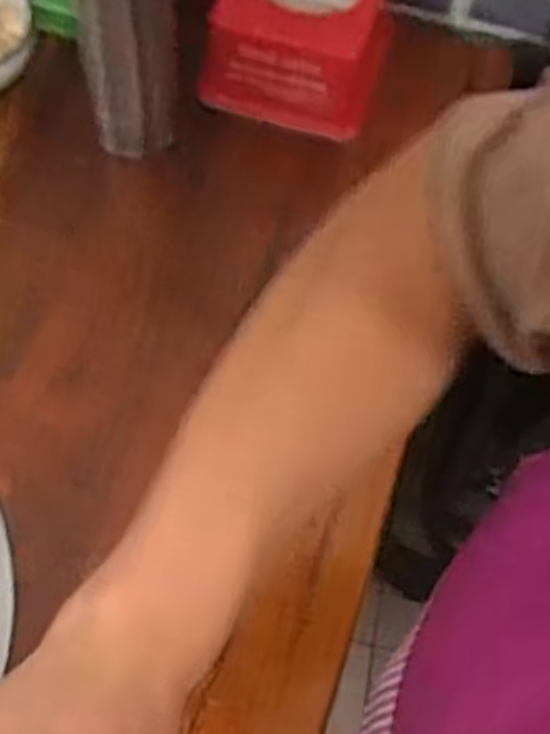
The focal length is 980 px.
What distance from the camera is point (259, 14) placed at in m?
0.721

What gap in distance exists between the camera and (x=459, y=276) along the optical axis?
0.341 m

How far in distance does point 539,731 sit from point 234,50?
595mm

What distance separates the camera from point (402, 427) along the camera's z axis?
1.215 feet

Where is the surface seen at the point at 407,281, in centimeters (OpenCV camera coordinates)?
(4.4, -2.7, 34.3)

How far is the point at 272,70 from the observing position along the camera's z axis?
29.36 inches

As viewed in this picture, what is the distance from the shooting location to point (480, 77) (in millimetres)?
770

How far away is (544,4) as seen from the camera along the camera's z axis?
790 millimetres

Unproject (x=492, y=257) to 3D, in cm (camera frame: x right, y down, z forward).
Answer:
(7.0, -3.4, 33.6)

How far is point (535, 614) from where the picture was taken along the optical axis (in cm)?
26.3

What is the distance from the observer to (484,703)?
10.26 inches

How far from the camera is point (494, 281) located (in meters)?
0.338

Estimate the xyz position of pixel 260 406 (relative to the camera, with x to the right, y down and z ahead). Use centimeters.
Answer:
(-0.5, 1.5, 33.9)
